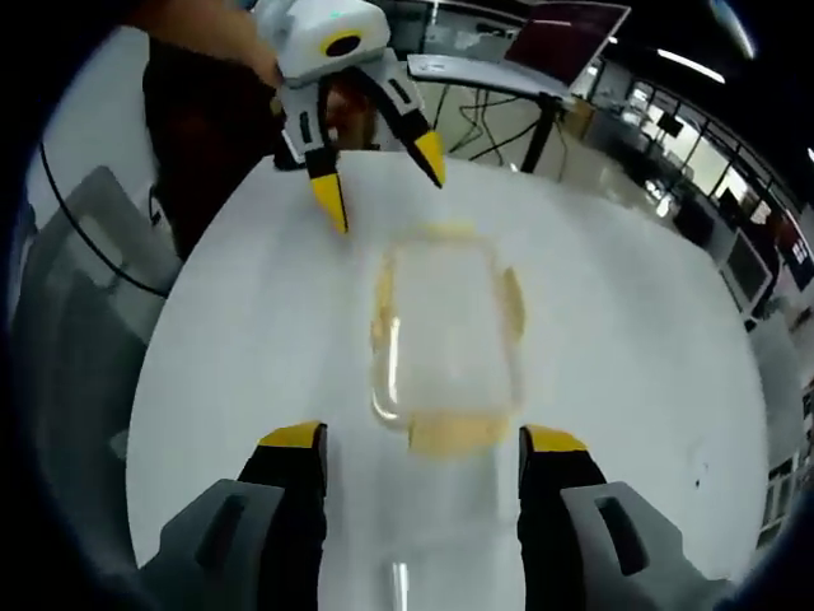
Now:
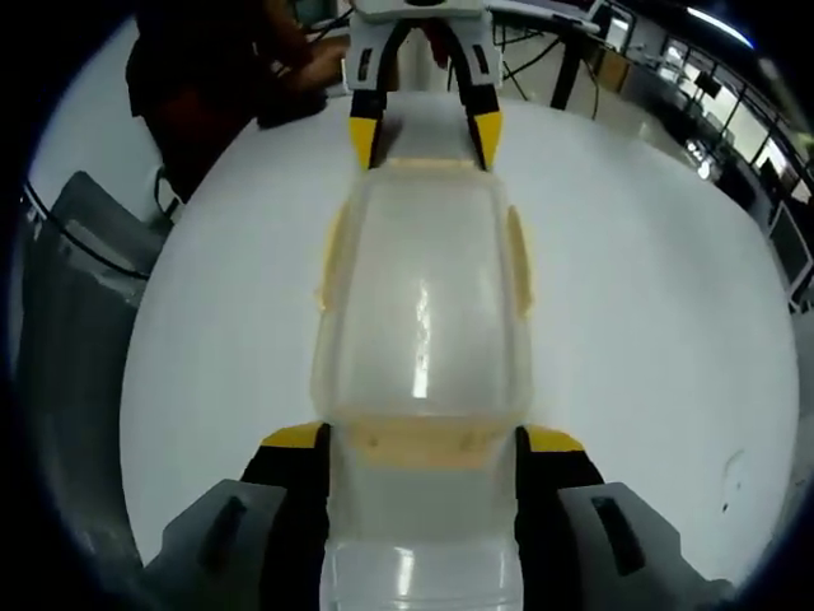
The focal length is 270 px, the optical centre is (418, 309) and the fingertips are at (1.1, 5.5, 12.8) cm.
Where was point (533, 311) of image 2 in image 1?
[522, 338]
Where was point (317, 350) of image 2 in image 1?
[369, 368]
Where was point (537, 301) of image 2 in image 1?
[524, 331]
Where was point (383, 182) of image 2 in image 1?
[403, 243]
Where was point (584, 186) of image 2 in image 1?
[551, 242]
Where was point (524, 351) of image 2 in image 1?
[520, 365]
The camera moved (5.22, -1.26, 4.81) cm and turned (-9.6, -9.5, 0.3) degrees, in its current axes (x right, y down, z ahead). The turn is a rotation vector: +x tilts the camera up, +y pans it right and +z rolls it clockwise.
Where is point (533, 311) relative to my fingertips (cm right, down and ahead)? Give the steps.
Same point in image 1: (522, 338)
Lens distortion: small
With the camera's turn undone = (522, 338) rotated by (9.6, 9.5, -0.3) degrees = (577, 292)
Parallax in x = 577 − 533 = 44 px
Pixels from centre = 577 − 418 = 159 px
Depth = (focal length × move right − pixels from centre × move ahead) ÷ parallax = (270 × 5.22 − 159 × 4.81) ÷ 44 = (1409.4 − 764.79) ÷ 44 = 644.61 ÷ 44 = 14.7 cm
Right of the camera ≈ 6.7 cm
Down from the camera ≈ 0.1 cm
Offset = (right, down, depth) − fingertips = (6.7, 0.1, 14.7) − (1.1, 5.5, 12.8) = (5.6, -5.4, 1.9) cm
If I closed now, would that point be between the fingertips? no
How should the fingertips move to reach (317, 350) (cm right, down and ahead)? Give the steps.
Same point in image 1: (369, 368)
Lens distortion: small
With the camera's turn undone = (369, 368) rotated by (9.6, 9.5, -0.3) degrees = (415, 321)
Parallax in x = 415 − 317 = 98 px
Pixels from centre = 415 − 418 = -3 px
Depth = (focal length × move right − pixels from centre × move ahead) ÷ parallax = (270 × 5.22 − (-3) × 4.81) ÷ 98 = (1409.4 − (-14.43)) ÷ 98 = 1423.83 ÷ 98 = 14.5 cm
Right of the camera ≈ -5.7 cm
Down from the camera ≈ 2.3 cm
Offset = (right, down, depth) − fingertips = (-5.7, 2.3, 14.5) − (1.1, 5.5, 12.8) = (-6.8, -3.2, 1.7) cm
If I closed now, would that point be between the fingertips? no
